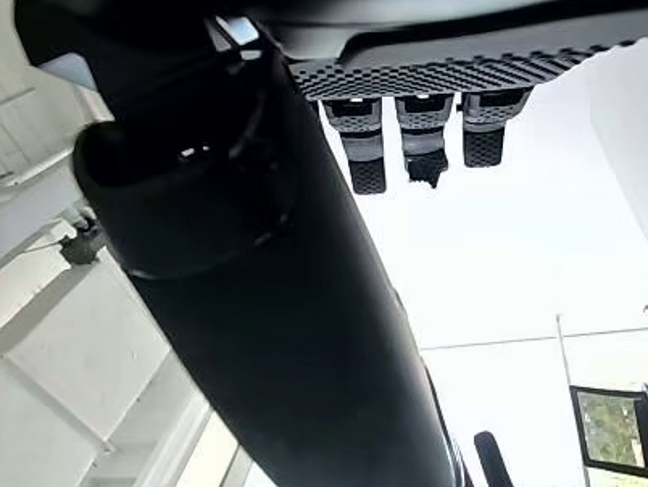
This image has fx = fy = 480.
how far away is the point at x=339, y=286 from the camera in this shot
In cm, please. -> Close to 7.2 cm.
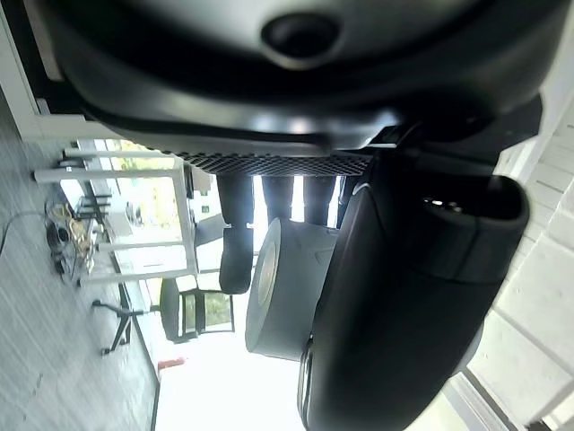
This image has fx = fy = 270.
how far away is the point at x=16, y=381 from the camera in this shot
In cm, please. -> Close to 99.1 cm.
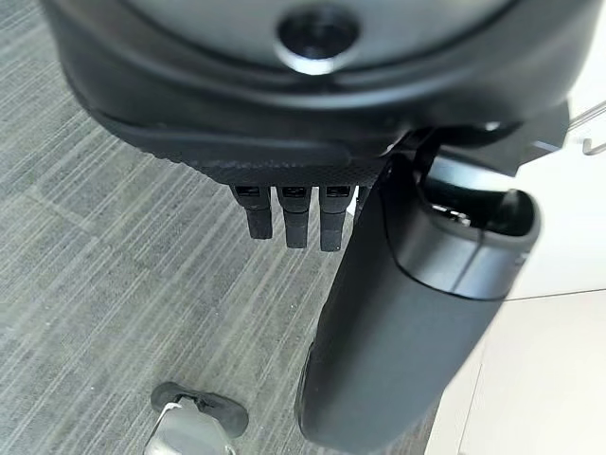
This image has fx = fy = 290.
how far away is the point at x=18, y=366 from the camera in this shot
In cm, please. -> Close to 43.8 cm.
